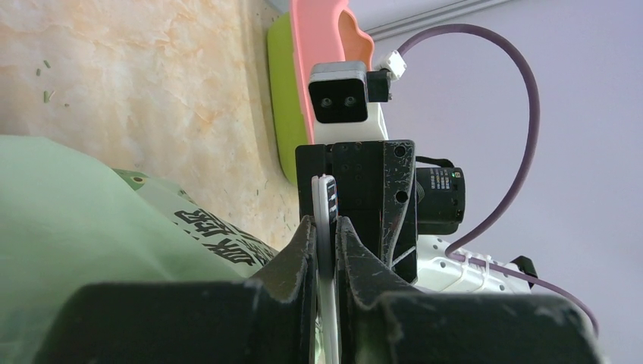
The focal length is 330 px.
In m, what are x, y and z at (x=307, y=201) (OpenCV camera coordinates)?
(-0.014, 0.014, 0.231)

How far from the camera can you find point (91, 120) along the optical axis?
26.7 cm

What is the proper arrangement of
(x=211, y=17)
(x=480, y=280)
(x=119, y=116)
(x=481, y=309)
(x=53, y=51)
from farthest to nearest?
1. (x=211, y=17)
2. (x=480, y=280)
3. (x=119, y=116)
4. (x=53, y=51)
5. (x=481, y=309)

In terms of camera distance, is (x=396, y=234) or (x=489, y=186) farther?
(x=489, y=186)

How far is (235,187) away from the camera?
441 mm

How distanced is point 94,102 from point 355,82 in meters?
0.22

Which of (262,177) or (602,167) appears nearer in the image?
(262,177)

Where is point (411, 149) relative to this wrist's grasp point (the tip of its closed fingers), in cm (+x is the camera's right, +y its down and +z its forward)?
(5.7, -4.1, 7.3)

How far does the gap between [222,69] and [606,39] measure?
2.837ft

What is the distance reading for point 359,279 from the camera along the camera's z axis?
0.07m

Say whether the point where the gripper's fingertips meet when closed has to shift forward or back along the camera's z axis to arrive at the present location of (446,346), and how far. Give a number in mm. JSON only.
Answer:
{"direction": "back", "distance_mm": 114}

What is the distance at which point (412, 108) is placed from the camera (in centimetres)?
90.1

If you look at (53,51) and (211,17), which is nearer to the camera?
(53,51)

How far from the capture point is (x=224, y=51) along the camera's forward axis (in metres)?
0.46

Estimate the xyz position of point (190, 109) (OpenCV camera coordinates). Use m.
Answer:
(-0.159, -0.084, 0.380)

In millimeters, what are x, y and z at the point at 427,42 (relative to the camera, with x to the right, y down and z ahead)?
(269, -375, 873)

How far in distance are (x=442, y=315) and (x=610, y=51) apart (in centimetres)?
101.1

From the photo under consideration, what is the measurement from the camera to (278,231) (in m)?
0.53

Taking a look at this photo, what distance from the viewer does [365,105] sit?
0.24 meters

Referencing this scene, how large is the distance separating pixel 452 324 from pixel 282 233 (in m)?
0.52

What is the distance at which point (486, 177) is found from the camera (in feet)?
2.82

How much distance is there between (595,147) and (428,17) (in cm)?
52.3

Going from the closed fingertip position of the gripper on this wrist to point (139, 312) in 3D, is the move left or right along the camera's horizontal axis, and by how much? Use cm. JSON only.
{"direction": "left", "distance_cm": 1.8}

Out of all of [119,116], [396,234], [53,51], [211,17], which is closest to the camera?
[396,234]

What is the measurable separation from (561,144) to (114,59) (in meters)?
0.92

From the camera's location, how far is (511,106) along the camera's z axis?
82.5 centimetres

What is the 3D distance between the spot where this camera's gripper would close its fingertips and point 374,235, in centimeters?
9.6
